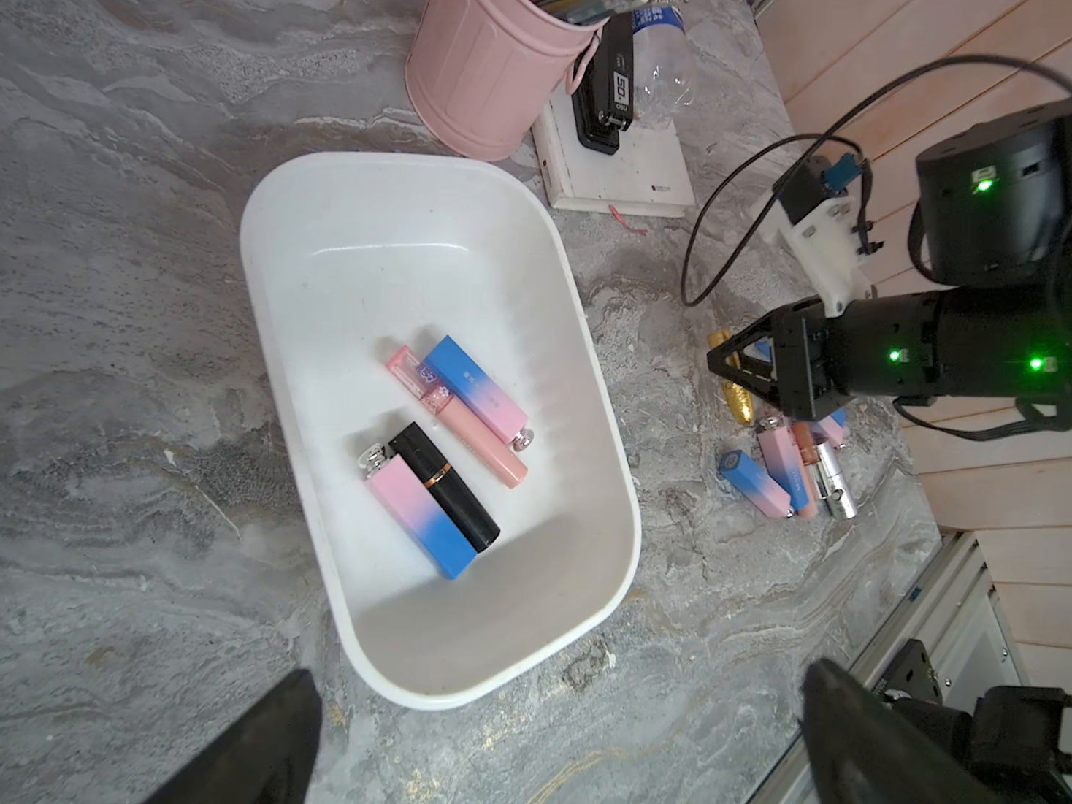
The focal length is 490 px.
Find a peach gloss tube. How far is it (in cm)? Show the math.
Position in the image: (455, 415)
Opposite edges: (394, 355), (521, 481)
Size in the image = sqrt((521 - 394)^2 + (481 - 355)^2) = 179 px
True size ≈ 10.2 cm
Depth = focal length * true size / size in the image = 490 * 10.2 / 179 = 27.9 cm
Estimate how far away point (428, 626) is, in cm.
26.2
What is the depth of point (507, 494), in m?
0.31
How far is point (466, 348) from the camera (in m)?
0.32
